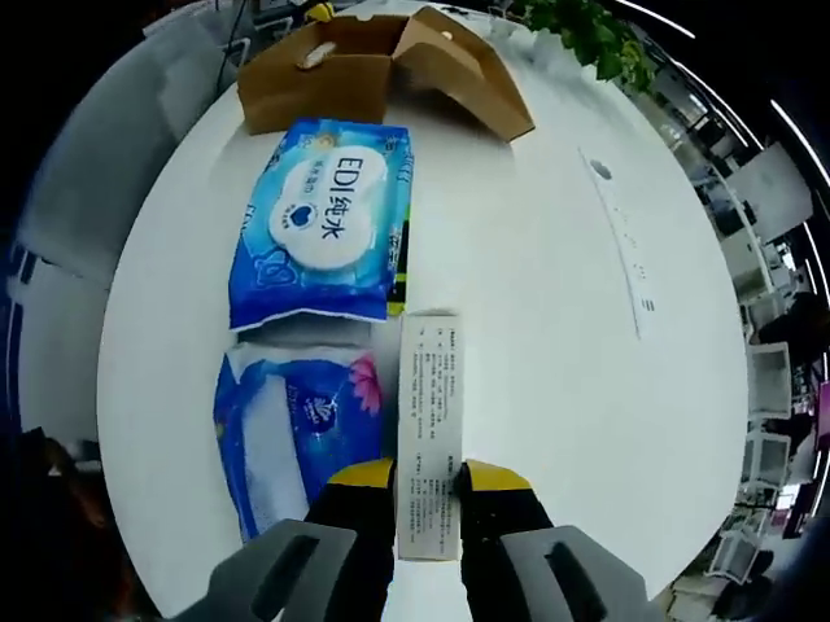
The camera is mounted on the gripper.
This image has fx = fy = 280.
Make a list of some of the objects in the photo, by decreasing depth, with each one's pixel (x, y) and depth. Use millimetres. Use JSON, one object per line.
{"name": "blue wet wipes pack", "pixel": [323, 223], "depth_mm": 152}
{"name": "blue wet wipes pack", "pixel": [285, 421], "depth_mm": 103}

